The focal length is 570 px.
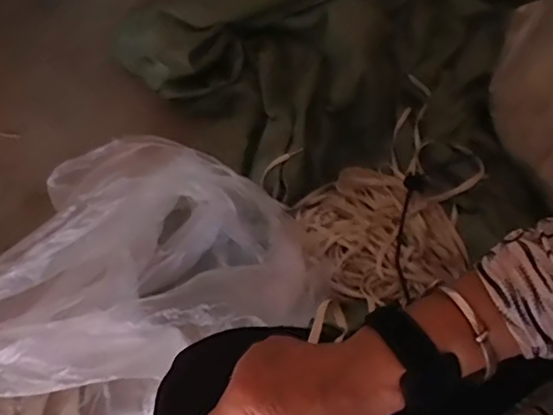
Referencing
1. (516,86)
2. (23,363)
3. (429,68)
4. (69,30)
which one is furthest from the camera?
(69,30)

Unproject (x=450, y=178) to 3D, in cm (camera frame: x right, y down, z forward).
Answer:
(27.5, -4.5, 89.6)

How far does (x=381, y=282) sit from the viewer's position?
2.552 ft

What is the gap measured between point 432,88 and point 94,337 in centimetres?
72.2

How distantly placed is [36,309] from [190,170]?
0.799 ft

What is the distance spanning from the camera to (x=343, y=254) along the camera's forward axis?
0.803m

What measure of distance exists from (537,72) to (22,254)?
0.706 metres

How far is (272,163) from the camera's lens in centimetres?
83.8

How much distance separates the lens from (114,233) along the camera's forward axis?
651 mm

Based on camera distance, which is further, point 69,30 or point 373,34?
point 69,30

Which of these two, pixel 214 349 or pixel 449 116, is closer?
pixel 214 349

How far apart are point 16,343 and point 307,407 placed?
0.398 metres

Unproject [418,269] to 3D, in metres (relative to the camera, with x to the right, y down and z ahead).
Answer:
(0.196, 0.086, 0.781)

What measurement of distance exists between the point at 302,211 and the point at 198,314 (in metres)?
0.323

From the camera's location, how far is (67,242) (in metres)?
0.630

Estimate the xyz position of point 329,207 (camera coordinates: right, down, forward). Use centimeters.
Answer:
(8.1, 0.1, 85.6)

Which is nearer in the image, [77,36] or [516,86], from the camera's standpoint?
[516,86]

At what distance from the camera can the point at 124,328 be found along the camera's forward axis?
1.901 feet

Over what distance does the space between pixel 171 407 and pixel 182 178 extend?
28.5 cm

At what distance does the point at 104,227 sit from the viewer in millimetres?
643

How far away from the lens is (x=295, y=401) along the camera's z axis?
318 millimetres

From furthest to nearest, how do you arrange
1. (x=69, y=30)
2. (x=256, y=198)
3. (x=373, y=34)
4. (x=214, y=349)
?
(x=69, y=30) > (x=373, y=34) > (x=256, y=198) > (x=214, y=349)

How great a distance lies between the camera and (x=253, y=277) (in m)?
0.657
